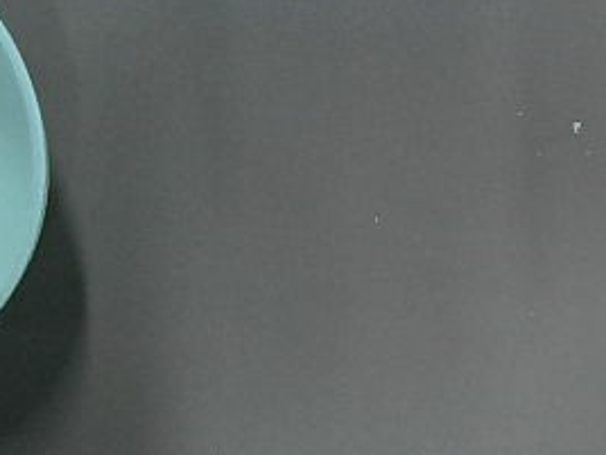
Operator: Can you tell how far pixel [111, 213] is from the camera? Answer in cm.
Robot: about 35 centimeters
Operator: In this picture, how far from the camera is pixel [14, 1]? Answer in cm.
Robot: about 35 centimeters
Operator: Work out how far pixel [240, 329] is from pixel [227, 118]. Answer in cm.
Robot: about 7 centimeters
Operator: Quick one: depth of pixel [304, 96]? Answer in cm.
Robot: about 35 centimeters
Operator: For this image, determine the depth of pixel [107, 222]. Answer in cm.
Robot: about 35 centimeters
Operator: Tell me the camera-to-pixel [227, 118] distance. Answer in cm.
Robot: about 35 centimeters
